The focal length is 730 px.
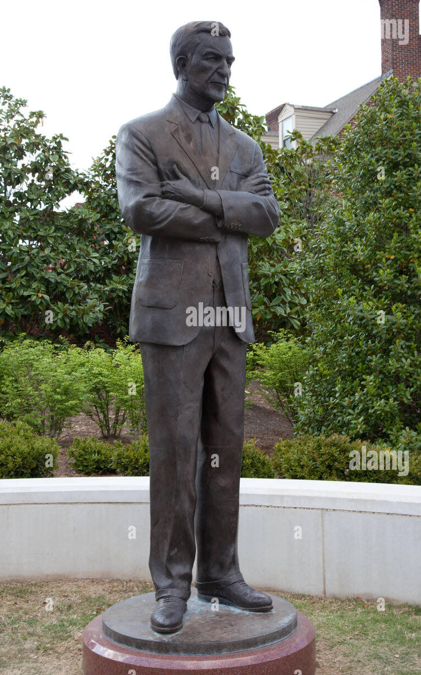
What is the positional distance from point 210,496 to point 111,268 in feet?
31.7

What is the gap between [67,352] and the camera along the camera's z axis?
1038cm

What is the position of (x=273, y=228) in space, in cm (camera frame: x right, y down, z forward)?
(36, -63, 423)

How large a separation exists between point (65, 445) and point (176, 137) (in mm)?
5849

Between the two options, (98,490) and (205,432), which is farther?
(98,490)

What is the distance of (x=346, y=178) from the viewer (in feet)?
27.5

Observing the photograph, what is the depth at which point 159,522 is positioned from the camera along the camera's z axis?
398 centimetres

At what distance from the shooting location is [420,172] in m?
7.71

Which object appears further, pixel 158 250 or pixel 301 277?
pixel 301 277

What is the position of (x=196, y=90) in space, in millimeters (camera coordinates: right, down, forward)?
(-79, -1348, 4008)

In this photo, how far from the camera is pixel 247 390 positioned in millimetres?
11911

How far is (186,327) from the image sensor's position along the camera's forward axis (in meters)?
3.91

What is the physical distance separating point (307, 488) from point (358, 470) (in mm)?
1132

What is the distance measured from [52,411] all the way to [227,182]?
212 inches

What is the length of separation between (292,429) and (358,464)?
387 centimetres

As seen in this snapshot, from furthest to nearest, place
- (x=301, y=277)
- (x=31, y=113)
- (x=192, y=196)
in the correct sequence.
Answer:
(x=31, y=113), (x=301, y=277), (x=192, y=196)

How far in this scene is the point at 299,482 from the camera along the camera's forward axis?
237 inches

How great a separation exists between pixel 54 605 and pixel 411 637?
8.22 feet

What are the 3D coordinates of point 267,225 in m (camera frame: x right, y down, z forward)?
(0.32, -0.63, 4.11)

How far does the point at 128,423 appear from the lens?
10.3 meters

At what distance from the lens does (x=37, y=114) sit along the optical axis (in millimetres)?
13070

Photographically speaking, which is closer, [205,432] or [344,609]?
[205,432]

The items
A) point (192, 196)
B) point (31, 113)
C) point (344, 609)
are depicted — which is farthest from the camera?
point (31, 113)
